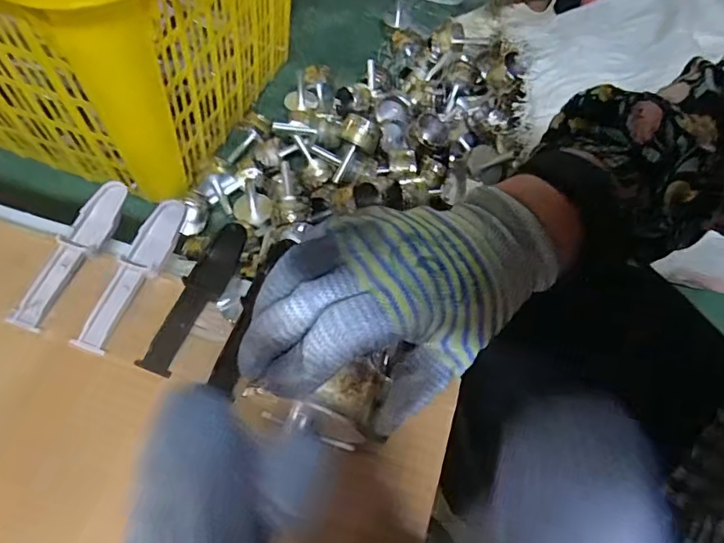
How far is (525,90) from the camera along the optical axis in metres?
0.734

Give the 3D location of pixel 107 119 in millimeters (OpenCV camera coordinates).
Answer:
(-344, -206, 698)

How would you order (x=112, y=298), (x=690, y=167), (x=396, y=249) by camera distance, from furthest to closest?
(x=112, y=298), (x=690, y=167), (x=396, y=249)

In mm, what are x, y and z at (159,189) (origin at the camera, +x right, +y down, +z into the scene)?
(-320, -129, 814)

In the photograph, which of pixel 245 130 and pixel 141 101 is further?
pixel 245 130

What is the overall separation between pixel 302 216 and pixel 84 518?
57.0 cm

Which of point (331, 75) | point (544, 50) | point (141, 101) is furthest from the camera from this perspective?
point (331, 75)

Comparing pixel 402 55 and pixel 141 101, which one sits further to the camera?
pixel 402 55

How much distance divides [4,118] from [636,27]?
97.3 centimetres

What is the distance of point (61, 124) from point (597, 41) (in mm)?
796

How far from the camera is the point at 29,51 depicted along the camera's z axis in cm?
63.7

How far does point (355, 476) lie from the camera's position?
266 millimetres

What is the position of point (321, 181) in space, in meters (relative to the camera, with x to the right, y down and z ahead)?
(-0.066, -0.145, 0.830)

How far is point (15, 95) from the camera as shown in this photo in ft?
2.377

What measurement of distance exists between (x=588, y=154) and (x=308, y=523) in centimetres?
23.3

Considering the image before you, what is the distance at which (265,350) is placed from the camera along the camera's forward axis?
22.2 cm

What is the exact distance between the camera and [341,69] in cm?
107.6

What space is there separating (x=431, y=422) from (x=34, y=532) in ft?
0.666

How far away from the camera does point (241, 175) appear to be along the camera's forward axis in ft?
2.714

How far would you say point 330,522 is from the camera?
0.252m

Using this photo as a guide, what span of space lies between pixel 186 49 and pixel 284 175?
0.224 metres

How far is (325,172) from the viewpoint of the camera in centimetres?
82.4

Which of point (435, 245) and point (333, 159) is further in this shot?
point (333, 159)
